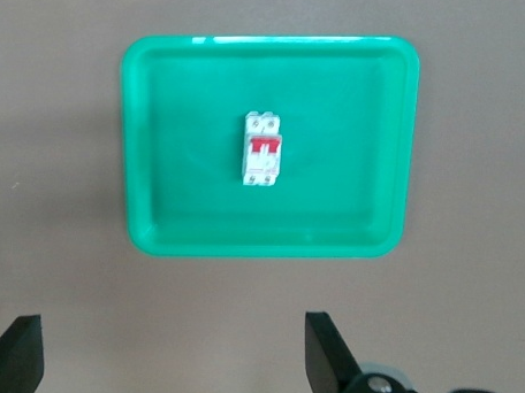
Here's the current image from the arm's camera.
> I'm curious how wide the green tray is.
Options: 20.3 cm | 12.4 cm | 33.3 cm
33.3 cm
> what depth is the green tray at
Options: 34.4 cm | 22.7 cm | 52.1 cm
52.1 cm
